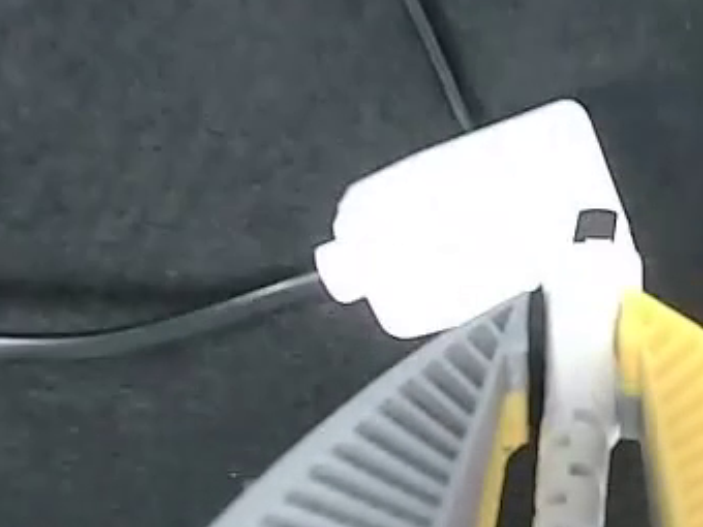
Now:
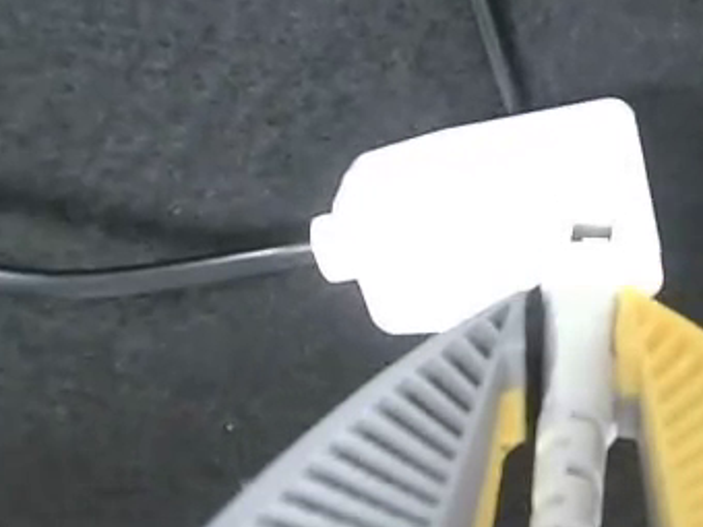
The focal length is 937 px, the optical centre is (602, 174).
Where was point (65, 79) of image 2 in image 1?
[66, 165]
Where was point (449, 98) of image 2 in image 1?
[410, 139]
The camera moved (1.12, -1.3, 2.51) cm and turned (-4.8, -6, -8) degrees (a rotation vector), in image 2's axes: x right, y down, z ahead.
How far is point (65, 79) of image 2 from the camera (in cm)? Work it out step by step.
In image 1: (66, 165)
Lens distortion: small
With the camera's turn undone = (66, 165) rotated by (4.8, 6, 8) degrees = (197, 24)
Shift in x = 197 - 65 = 132 px
Pixels from centre = 197 - 602 = -405 px
Depth = (focal length × move right - pixels from centre × move ahead) / shift = (937 × 1.12 - (-405) × 2.51) / 132 = (1049.44 - (-1016.55)) / 132 = 2065.99 / 132 = 15.7 cm
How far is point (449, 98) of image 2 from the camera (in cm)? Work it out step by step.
In image 1: (410, 139)
Lens distortion: small
With the camera's turn undone = (410, 139) rotated by (4.8, 6, 8) degrees = (521, 42)
Shift in x = 521 - 449 = 72 px
Pixels from centre = 521 - 602 = -81 px
Depth = (focal length × move right - pixels from centre × move ahead) / shift = (937 × 1.12 - (-81) × 2.51) / 72 = (1049.44 - (-203.31)) / 72 = 1252.75 / 72 = 17.4 cm
